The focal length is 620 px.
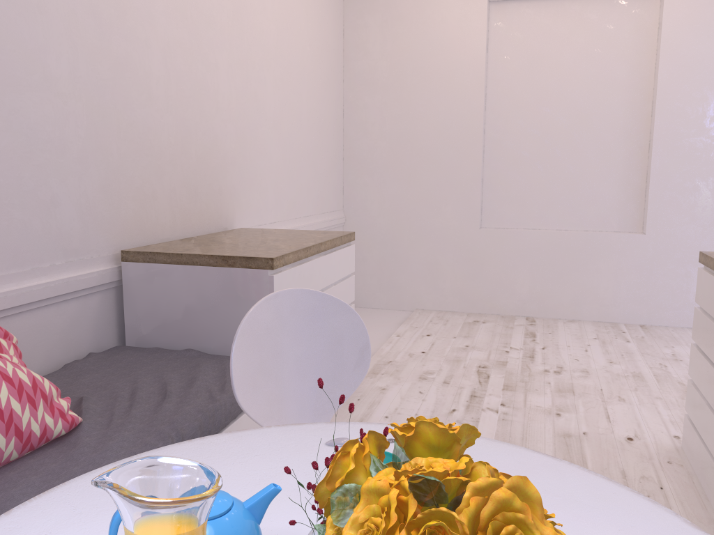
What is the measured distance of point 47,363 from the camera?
2.15 metres

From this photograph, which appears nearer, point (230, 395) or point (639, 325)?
point (230, 395)

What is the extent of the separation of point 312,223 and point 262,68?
1254mm

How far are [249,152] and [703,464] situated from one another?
268 cm

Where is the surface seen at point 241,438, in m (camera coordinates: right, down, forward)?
(-0.23, 0.34, 1.23)

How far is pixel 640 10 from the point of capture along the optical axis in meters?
4.56

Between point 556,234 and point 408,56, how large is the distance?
6.02 feet

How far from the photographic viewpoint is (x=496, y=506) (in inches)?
14.7

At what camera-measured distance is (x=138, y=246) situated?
8.57 feet

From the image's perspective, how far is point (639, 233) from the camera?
15.6ft

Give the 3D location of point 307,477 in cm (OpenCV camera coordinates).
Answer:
(-9, 37, 108)

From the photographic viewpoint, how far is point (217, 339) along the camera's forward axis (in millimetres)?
2368

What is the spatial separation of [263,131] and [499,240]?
220 cm

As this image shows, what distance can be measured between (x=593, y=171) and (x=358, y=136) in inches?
74.6

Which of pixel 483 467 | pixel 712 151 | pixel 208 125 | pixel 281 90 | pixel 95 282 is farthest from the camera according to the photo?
pixel 712 151

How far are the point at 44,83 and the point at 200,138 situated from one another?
100 centimetres

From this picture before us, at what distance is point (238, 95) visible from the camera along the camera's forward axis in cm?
339

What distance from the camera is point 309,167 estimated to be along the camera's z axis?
449 centimetres

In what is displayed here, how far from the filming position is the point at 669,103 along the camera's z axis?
14.7 ft

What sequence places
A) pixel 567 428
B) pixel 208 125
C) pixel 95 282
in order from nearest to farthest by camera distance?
pixel 95 282
pixel 567 428
pixel 208 125

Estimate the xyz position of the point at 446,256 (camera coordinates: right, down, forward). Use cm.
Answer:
(74, -9, 510)

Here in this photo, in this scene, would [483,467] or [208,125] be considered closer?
[483,467]
